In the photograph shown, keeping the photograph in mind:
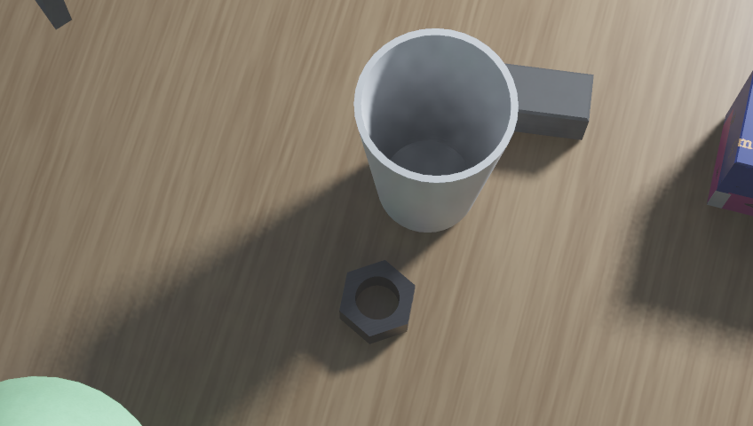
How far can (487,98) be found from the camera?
0.730 meters

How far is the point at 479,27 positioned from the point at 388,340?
0.538 feet

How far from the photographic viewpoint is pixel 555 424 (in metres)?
0.768

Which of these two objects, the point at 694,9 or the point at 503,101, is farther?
the point at 694,9

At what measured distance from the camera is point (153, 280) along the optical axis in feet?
2.581

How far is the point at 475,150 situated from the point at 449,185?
8.9 centimetres

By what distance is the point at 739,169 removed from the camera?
29.28 inches

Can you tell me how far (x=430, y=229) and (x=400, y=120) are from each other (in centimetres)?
5.4

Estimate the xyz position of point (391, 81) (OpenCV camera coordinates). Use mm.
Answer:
(6, -58, 729)

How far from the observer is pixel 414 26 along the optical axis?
82.4cm

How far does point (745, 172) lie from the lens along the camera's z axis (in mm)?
745

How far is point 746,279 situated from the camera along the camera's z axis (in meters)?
0.788

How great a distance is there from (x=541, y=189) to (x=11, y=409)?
0.359 m

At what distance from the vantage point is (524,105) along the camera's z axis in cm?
78.2

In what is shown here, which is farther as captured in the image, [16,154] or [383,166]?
[16,154]

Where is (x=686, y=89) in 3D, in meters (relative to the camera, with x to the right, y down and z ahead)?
(0.152, -0.061, 0.816)

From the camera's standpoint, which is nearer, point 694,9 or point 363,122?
point 363,122
